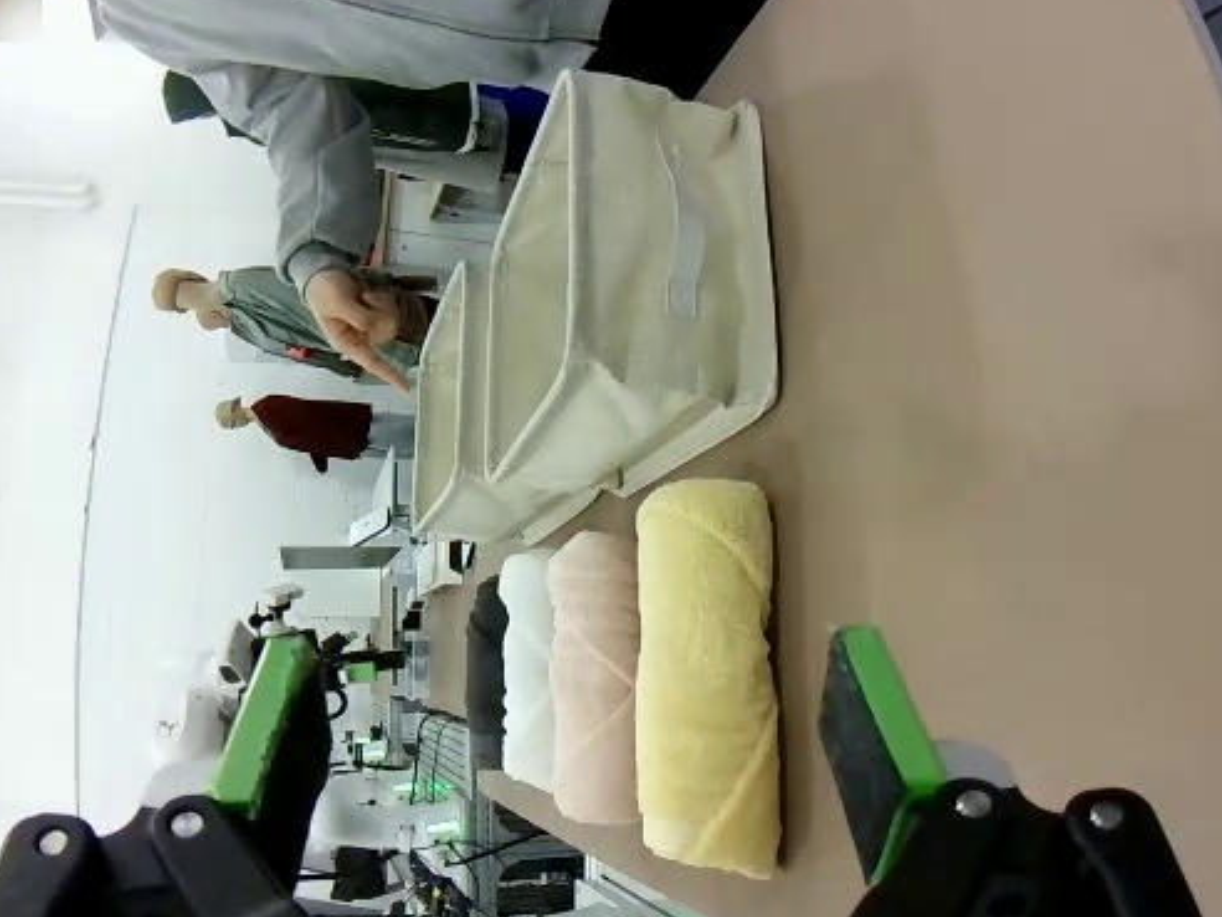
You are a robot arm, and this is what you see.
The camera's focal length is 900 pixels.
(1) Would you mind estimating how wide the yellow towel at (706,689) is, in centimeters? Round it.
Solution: 8
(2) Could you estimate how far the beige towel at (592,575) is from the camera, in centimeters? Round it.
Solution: 66
